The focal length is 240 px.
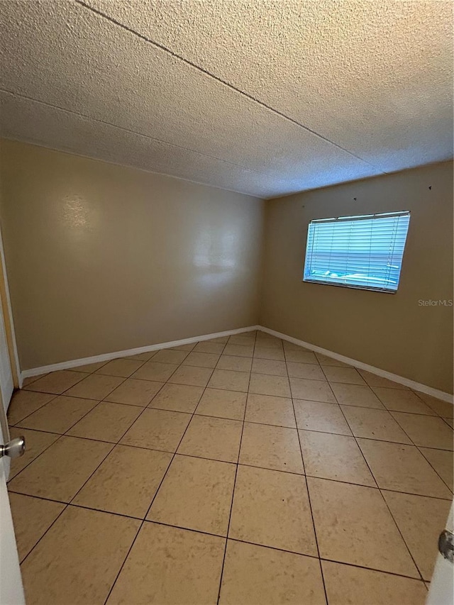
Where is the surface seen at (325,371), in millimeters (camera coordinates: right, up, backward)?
(1179, -826, -2826)

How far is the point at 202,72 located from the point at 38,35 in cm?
72

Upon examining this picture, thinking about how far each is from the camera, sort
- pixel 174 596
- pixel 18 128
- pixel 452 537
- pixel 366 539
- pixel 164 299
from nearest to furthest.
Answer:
pixel 452 537, pixel 174 596, pixel 366 539, pixel 18 128, pixel 164 299

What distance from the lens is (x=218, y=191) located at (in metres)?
3.39

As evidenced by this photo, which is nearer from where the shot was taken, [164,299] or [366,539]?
[366,539]

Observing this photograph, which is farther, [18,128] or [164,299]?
[164,299]

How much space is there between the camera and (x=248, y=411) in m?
2.07

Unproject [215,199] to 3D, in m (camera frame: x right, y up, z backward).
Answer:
(-0.17, 1.47, -3.38)

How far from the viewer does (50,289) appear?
2.48 meters

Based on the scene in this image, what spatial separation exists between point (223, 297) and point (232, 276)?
0.36 m

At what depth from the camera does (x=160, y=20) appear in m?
0.94

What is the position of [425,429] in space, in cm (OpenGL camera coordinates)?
(160, -103, -190)

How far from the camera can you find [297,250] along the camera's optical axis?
3.54 m

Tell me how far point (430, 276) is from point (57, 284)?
381cm

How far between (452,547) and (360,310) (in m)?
2.75

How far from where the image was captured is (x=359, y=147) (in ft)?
6.35

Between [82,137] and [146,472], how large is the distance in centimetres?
259

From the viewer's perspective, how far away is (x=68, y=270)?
254 centimetres

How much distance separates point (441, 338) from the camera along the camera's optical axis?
2.27 m

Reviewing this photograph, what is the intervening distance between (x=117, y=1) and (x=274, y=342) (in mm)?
3555

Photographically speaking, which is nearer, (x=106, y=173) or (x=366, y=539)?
(x=366, y=539)

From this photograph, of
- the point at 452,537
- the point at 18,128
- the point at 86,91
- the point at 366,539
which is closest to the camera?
the point at 452,537

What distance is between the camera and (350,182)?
286 centimetres
